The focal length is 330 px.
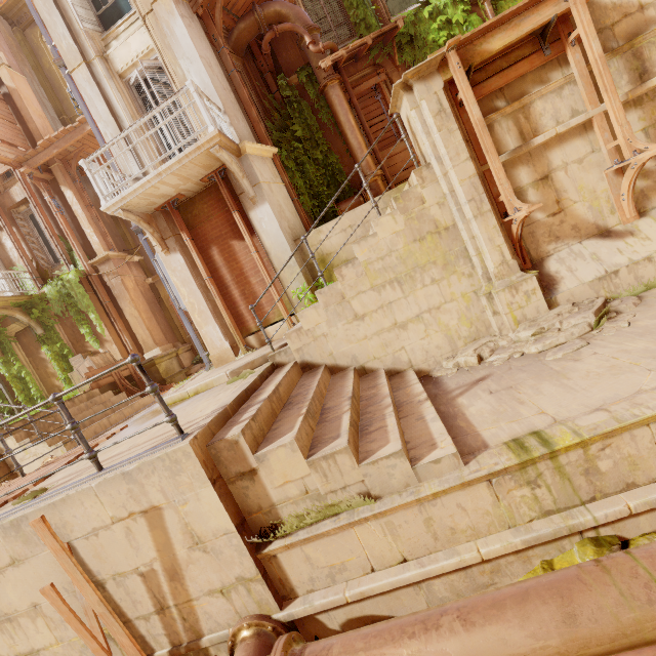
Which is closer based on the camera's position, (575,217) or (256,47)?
(575,217)

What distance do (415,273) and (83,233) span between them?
14.0 metres

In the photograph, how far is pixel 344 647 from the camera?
2.81m

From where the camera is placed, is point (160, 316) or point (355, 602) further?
point (160, 316)

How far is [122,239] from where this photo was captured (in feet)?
48.1

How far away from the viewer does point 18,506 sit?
375 cm

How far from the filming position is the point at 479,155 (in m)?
5.31

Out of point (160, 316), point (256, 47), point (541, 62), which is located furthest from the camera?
point (160, 316)

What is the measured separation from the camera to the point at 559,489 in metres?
3.00

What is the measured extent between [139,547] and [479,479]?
11.5 ft

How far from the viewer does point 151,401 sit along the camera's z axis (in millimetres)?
9891

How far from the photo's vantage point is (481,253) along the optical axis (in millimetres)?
5453

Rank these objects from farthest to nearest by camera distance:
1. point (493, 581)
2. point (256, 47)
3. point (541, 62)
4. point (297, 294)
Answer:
point (256, 47)
point (297, 294)
point (541, 62)
point (493, 581)

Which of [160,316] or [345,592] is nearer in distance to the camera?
[345,592]

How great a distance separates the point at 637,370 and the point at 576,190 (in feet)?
11.3

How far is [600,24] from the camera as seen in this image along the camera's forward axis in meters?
5.02

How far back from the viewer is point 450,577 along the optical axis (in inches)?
128

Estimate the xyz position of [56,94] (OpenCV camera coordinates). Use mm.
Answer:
(-11746, -10103, 14211)

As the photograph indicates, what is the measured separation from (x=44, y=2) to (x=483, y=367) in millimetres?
13216

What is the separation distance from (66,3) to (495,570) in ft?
46.4

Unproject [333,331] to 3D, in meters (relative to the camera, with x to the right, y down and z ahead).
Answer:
(0.10, 0.07, 6.02)

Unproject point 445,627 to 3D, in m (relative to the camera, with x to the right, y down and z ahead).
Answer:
(0.93, 2.39, 2.61)

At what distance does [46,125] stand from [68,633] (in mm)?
16907
